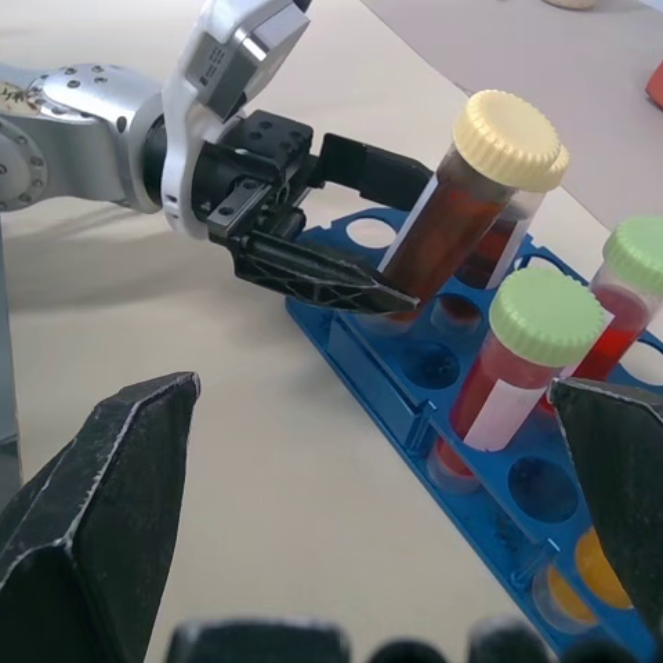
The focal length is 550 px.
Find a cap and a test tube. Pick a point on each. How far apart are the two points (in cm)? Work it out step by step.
Cap: pixel (547, 316), depth ≈ 16.6 cm
Test tube: pixel (503, 151), depth ≈ 18.6 cm
Difference across the image ≈ 5.8 cm
Depth difference = 18.6 − 16.6 = 2.0 cm
Total distance = √(difference across the image² + depth difference²) = √(5.8² + 2.0²) = 6.1 cm
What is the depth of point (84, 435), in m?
0.071
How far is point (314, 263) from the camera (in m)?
0.220
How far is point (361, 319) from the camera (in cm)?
25.6
